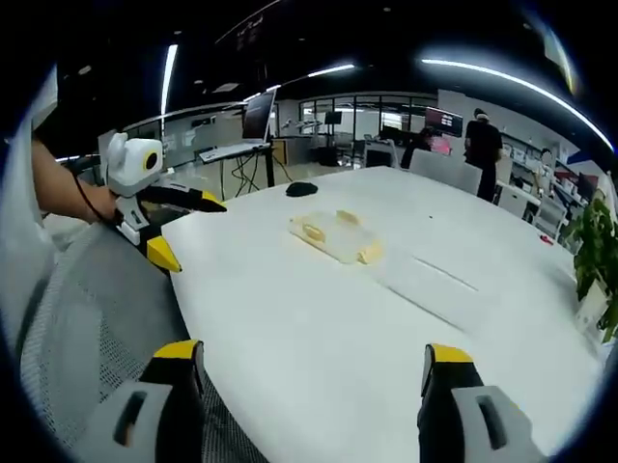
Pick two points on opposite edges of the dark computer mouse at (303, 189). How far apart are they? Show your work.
Physical size ≈ 9.5 cm
Edge pixels: (287, 189), (317, 189)
Size in pixels = 317 - 287 = 30 px
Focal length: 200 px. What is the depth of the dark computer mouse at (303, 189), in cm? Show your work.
Depth = focal length · physical size / size in pixels = 200 · 9.5 / 30 = 63.3 cm
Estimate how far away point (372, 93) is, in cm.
422.1
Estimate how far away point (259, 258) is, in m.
0.345
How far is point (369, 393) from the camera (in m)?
0.155
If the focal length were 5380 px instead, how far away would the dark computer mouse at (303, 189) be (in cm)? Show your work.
Depth = focal length · physical size / size in pixels = 5380 · 9.5 / 30 = 1703.7 cm
